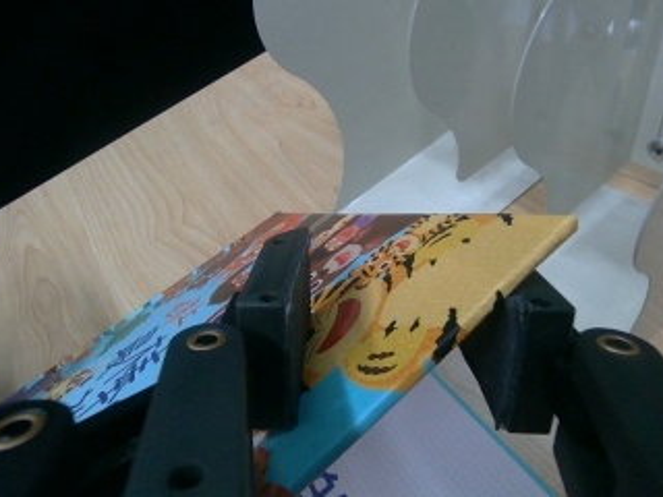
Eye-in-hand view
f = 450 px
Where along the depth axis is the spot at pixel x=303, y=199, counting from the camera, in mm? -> It's 345 millimetres away.
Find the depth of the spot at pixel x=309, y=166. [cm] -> 37.0 centimetres.
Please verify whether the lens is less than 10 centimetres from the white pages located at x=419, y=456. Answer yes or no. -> no
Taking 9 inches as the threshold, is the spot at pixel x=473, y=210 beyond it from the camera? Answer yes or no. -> yes
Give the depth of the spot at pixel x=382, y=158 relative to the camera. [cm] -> 32.3 centimetres or so.
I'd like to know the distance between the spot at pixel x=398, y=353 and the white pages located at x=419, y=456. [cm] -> Just about 14.8 centimetres.
